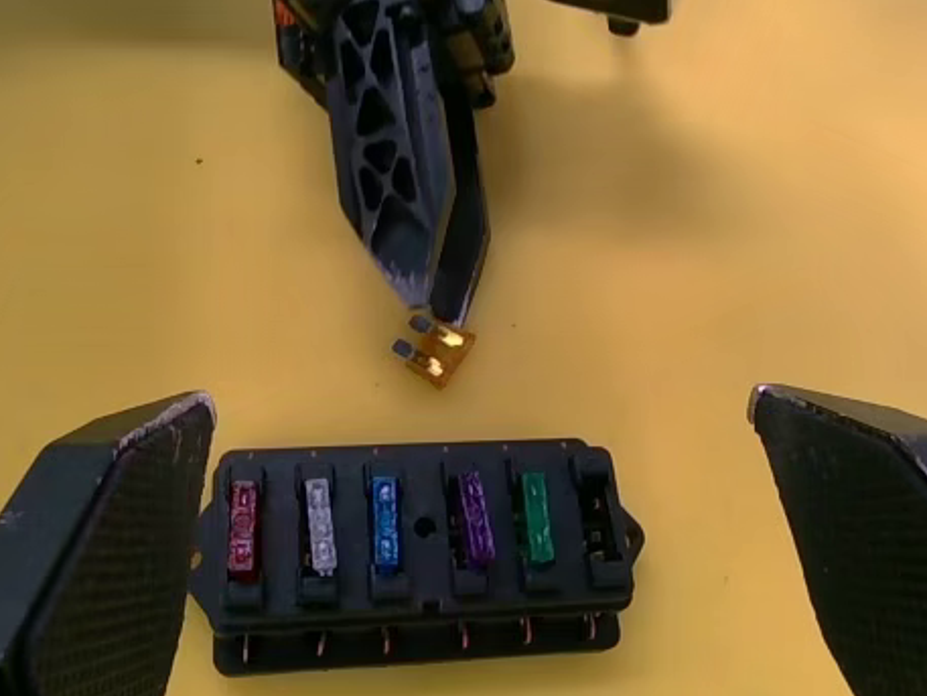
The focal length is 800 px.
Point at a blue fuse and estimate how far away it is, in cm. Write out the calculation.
Position in the image: (384, 492)
Edge pixels: (385, 477), (385, 573)
Span in the image = 573 - 477 = 96 px
Actual span ≈ 2.0 cm
Distance from the camera = focal length * actual span / span in the image = 800 * 2.0 / 96 = 16.7 cm
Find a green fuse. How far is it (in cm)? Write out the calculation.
Position in the image: (532, 481)
Edge pixels: (533, 471), (542, 564)
Span in the image = sqrt((542 - 533)^2 + (564 - 471)^2) = 93 px
Actual span ≈ 2.0 cm
Distance from the camera = focal length * actual span / span in the image = 800 * 2.0 / 93 = 17.2 cm
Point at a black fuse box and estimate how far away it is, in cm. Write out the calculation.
Position in the image: (506, 550)
Edge pixels: (410, 444), (420, 659)
Span in the image = sqrt((420 - 410)^2 + (659 - 444)^2) = 215 px
Actual span ≈ 4.8 cm
Distance from the camera = focal length * actual span / span in the image = 800 * 4.8 / 215 = 17.9 cm
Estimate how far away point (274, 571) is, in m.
0.165
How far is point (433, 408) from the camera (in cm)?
21.0
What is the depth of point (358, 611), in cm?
16.1
